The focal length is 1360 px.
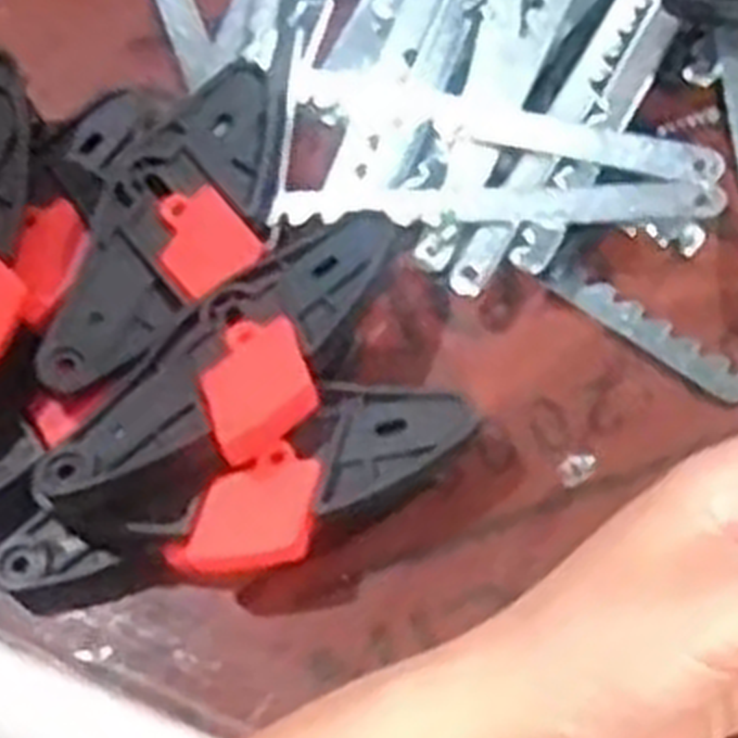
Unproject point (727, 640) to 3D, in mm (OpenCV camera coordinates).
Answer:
(80, 61, 296)

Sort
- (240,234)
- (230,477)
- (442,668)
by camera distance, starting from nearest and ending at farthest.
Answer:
(442,668)
(230,477)
(240,234)

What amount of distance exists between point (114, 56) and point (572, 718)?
11.82 inches

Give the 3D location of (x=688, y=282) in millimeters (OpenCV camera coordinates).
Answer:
(103, -28, 426)

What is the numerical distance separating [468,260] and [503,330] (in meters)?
0.025

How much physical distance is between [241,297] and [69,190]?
7.4 cm

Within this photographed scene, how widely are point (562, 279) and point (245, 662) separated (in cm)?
15.3

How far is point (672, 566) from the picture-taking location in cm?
30.8

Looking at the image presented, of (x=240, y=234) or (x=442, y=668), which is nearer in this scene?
(x=442, y=668)

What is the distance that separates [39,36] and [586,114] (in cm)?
19.9

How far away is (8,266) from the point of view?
428mm

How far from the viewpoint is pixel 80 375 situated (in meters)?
0.418

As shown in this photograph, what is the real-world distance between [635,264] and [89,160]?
0.588ft

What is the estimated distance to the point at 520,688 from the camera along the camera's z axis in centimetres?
31.1

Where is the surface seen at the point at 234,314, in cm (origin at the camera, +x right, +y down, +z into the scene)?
(-4.0, -1.7, 41.8)

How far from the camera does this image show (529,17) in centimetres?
45.8

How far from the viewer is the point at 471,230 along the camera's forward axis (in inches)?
17.00

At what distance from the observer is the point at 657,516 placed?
0.326 metres

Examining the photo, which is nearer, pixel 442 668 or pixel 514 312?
pixel 442 668

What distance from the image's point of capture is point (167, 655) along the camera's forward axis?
409 millimetres

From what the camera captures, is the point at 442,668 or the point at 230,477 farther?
the point at 230,477

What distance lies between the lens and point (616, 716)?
1.004 feet

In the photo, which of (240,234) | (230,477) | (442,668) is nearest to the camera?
(442,668)
